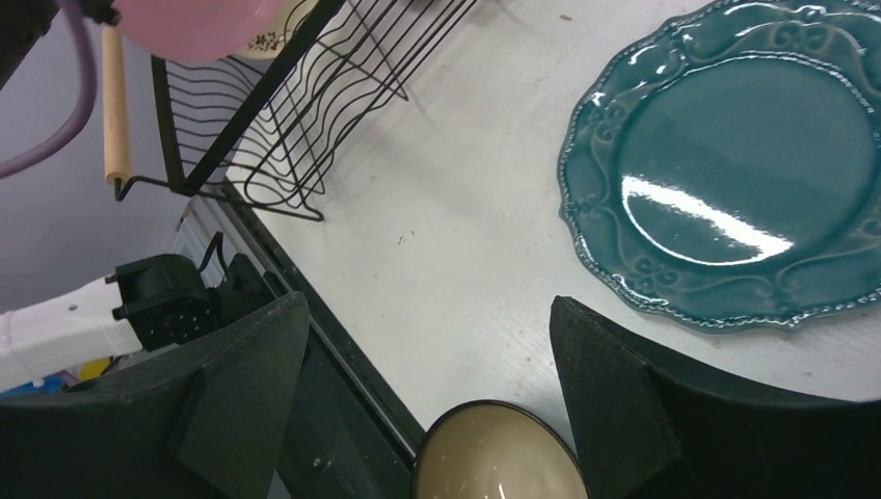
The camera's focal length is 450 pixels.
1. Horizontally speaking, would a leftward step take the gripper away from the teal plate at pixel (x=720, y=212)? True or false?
true
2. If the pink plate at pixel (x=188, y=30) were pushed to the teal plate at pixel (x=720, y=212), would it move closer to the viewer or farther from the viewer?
closer
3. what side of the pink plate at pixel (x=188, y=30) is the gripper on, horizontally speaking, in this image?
right
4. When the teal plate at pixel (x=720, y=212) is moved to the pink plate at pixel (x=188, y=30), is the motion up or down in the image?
up
